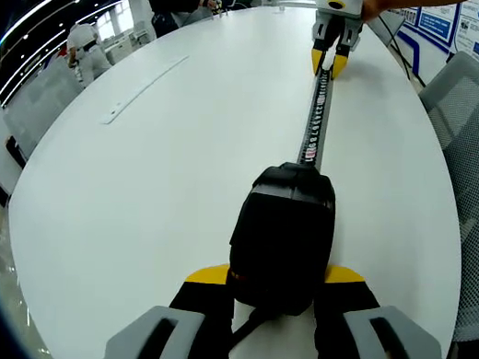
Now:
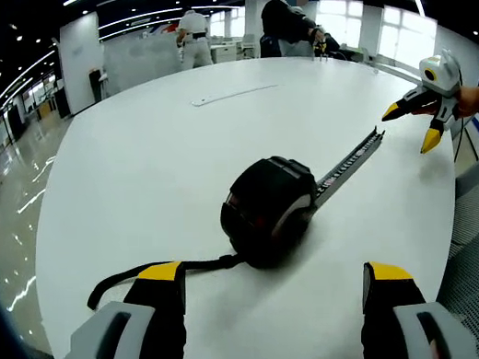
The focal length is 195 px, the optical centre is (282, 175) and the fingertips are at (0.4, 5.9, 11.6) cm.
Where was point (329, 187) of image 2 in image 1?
[315, 159]
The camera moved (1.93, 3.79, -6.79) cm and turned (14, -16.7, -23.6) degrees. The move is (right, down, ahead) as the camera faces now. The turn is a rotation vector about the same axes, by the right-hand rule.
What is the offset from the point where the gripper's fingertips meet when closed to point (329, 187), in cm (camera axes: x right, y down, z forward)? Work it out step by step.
Match in image 1: (315, 159)
Lens distortion: small
Without the rotation = (315, 159) rotated by (-14, 16.7, 23.6) degrees = (372, 236)
Shift in y = 236 − 187 = 49 px
Pixels from centre = 236 − 175 = 61 px
Depth = (focal length × move down − pixels from centre × move ahead) / shift = (195 × 3.79 − 61 × (-6.79)) / 49 = (739.05 − (-414.19)) / 49 = 1153.24 / 49 = 23.5 cm
Right of the camera = (x − centre x) × depth / focal length = (329 − 282) × 23.5 / 195 = 5.7 cm
Down from the camera = (y − centre y) × depth / focal length = (187 − 175) × 23.5 / 195 = 1.4 cm
Offset = (right, down, depth) − fingertips = (5.7, 1.4, 23.5) − (0.4, 5.9, 11.6) = (5.3, -4.5, 11.9) cm
Between the fingers? no
